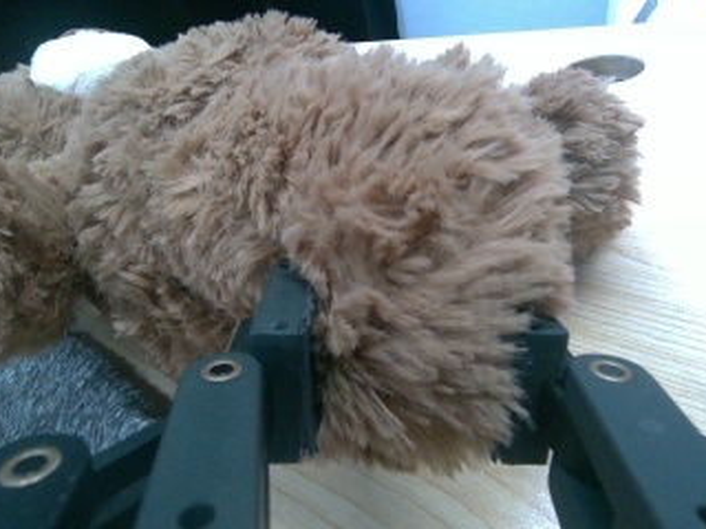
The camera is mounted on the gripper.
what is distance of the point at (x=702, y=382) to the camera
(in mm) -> approximately 149mm
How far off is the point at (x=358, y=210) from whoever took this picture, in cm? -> approximately 8cm
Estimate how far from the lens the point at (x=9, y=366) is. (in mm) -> approximately 212mm
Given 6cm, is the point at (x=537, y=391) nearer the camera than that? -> no
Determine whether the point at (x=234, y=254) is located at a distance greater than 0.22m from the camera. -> no
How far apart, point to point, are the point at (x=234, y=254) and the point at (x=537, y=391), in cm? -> approximately 6cm
